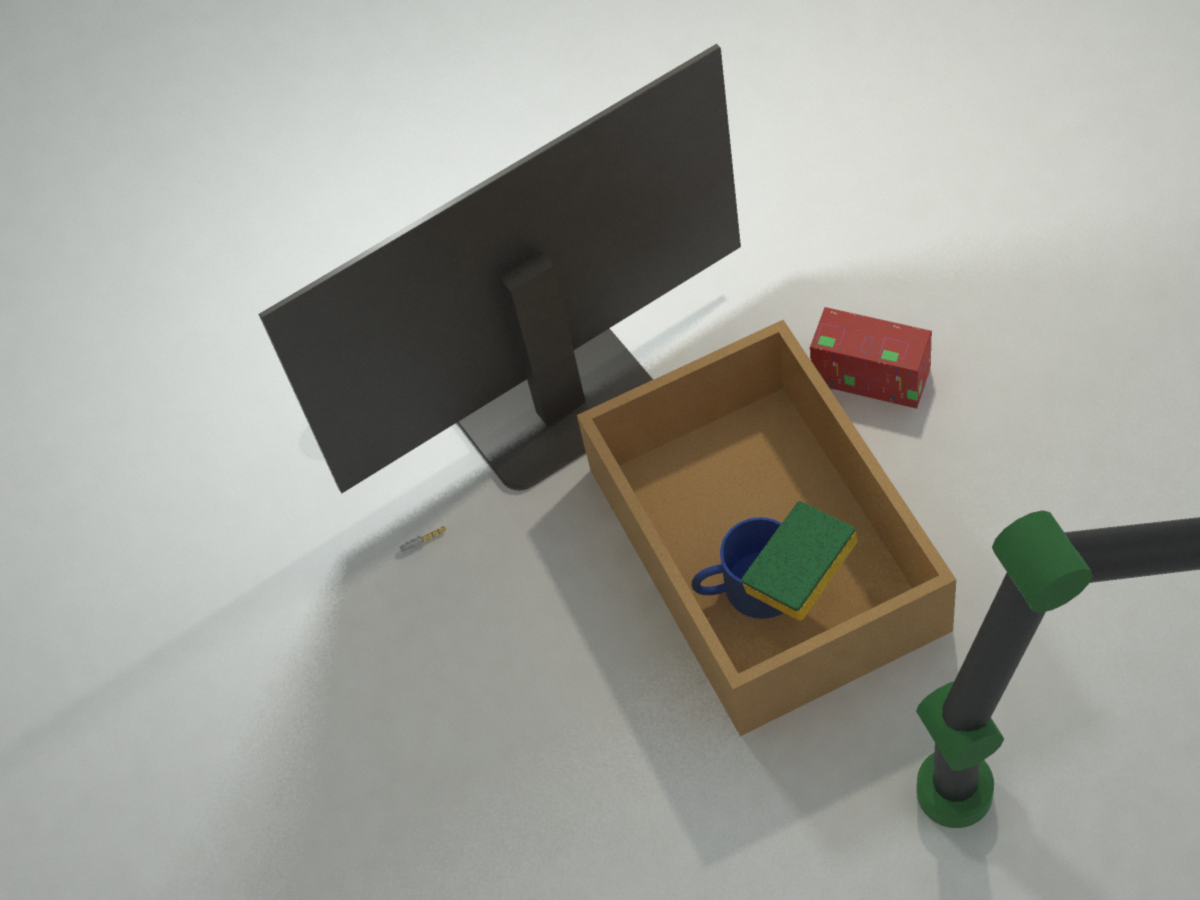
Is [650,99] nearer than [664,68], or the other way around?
[650,99]

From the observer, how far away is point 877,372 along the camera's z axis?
228.5 centimetres

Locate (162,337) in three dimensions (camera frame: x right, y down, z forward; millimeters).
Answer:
(-550, -141, 2510)

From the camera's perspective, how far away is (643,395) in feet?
7.331

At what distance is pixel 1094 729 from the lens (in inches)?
82.28

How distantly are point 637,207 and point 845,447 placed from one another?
0.350m

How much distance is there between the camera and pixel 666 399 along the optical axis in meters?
2.262

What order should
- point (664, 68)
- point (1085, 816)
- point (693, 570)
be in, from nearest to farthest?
1. point (1085, 816)
2. point (693, 570)
3. point (664, 68)

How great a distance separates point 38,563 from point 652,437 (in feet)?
2.425

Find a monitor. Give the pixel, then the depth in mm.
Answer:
[517, 290], 2136 mm

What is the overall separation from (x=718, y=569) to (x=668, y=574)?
7.6cm

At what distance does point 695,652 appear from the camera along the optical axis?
217.3 cm

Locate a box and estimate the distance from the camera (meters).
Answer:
[872, 356], 2.273 meters

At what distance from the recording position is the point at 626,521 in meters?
2.231

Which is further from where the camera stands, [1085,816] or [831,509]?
[831,509]

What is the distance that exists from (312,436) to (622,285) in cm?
42.5

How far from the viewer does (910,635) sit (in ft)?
6.975

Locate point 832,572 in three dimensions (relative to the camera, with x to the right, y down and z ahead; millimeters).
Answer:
(245, 129, 2110)

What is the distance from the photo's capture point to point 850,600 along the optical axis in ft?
7.215
